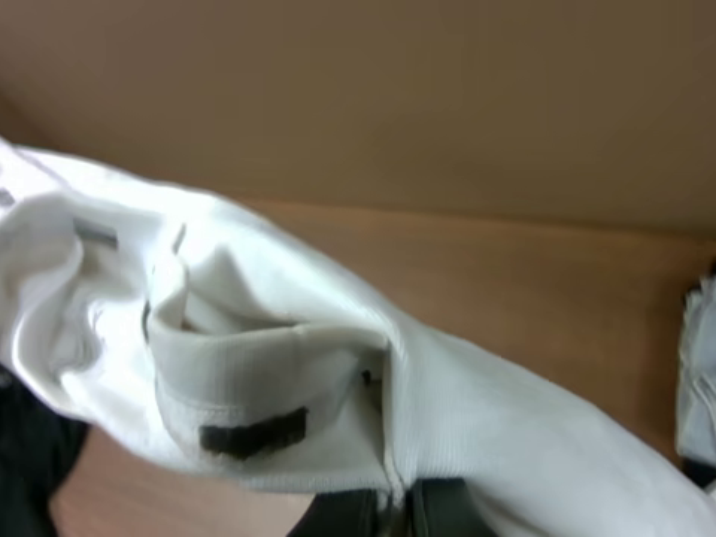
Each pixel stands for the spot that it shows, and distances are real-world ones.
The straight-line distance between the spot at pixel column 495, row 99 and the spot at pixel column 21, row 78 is 0.76 m.
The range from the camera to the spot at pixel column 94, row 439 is 0.65 m.
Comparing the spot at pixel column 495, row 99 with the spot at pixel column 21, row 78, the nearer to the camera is the spot at pixel column 495, row 99.
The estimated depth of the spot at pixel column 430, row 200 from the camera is 0.66 m.
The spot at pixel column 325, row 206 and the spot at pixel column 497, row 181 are 0.29 m apart.
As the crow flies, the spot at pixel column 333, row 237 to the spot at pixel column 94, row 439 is 0.41 m.
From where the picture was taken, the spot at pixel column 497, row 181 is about 0.57 m away.
